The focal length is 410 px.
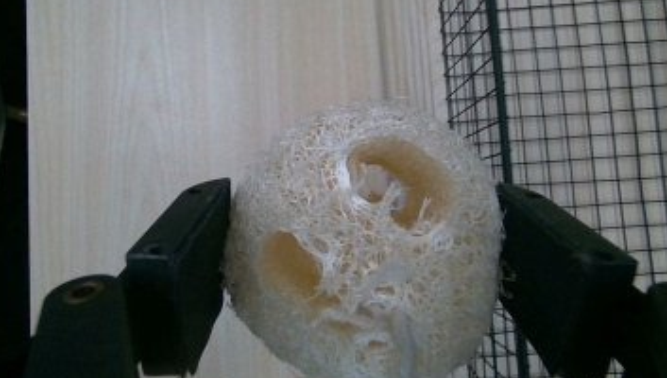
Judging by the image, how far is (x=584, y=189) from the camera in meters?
0.24

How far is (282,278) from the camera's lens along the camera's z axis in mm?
82

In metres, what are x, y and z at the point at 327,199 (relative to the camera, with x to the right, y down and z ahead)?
(-0.001, 0.002, 0.080)

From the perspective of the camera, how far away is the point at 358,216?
0.08m

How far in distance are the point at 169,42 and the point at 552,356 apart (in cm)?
24.1

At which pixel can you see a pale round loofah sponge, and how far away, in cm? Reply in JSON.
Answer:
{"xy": [361, 252], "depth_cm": 7.8}

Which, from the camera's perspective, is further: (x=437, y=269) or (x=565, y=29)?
(x=565, y=29)

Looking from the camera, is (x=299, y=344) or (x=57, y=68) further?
(x=57, y=68)

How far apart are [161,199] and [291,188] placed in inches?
6.93

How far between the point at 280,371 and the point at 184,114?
156 millimetres

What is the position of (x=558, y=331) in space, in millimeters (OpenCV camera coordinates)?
(39, 25, 74)

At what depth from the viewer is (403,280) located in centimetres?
7.8

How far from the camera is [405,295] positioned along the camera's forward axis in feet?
0.26

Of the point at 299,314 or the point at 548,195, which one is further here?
the point at 548,195

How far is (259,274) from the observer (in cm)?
8.3

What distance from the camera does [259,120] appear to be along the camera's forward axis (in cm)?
23.5

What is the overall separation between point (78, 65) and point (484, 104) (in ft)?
0.79

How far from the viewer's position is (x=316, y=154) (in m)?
0.08
